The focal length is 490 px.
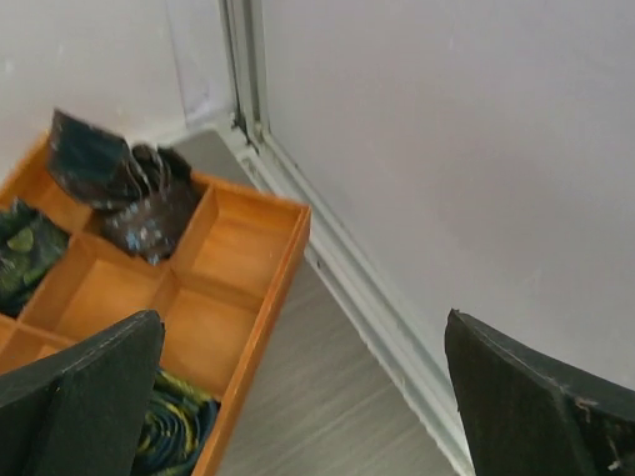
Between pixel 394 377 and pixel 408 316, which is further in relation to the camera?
pixel 408 316

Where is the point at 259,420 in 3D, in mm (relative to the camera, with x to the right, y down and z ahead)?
(-44, 139, 367)

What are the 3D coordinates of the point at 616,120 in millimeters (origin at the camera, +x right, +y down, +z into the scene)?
(125, -49, 208)

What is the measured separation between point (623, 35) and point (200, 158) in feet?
1.273

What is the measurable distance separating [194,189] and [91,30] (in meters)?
0.154

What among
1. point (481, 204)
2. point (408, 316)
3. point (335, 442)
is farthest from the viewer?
point (408, 316)

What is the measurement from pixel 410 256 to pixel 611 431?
13.57 inches

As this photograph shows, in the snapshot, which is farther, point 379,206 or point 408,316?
point 408,316

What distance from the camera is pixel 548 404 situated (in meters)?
0.086

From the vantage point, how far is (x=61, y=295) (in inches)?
15.42

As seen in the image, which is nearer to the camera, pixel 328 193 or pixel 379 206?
pixel 379 206

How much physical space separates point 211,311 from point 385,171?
0.181 metres

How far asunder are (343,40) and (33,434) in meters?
0.335

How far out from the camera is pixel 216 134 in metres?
0.521

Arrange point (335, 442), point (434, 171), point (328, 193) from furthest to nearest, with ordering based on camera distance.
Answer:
point (328, 193)
point (335, 442)
point (434, 171)

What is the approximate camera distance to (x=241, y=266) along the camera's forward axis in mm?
428

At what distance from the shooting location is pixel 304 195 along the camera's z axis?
527 mm

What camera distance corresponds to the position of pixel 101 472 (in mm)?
105

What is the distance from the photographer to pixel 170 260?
38.1 centimetres

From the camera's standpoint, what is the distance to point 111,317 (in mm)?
400

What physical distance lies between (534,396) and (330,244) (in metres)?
0.399

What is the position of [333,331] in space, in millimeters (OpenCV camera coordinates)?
(13, 78, 407)

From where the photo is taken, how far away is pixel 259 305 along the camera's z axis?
38.7 cm
